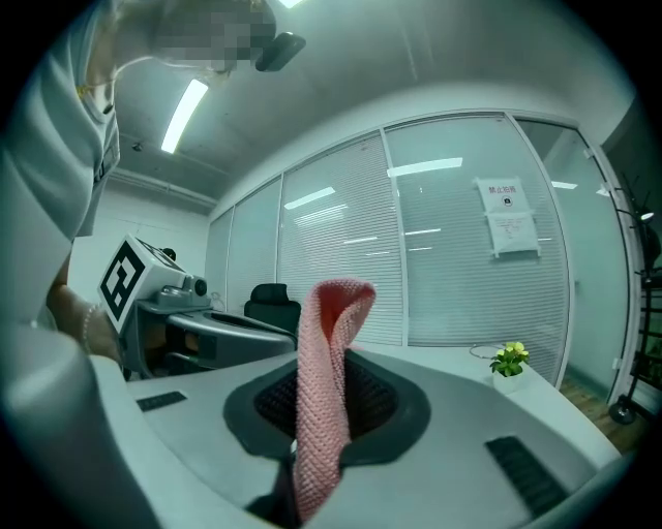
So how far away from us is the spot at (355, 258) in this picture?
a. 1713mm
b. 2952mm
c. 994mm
c
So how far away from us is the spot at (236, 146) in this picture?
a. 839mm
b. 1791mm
b
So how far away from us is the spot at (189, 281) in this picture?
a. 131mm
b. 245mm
a
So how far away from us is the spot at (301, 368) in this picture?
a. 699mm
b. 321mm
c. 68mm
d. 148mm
c
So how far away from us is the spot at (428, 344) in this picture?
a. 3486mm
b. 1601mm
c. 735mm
c
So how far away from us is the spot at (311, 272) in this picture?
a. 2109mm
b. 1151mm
b
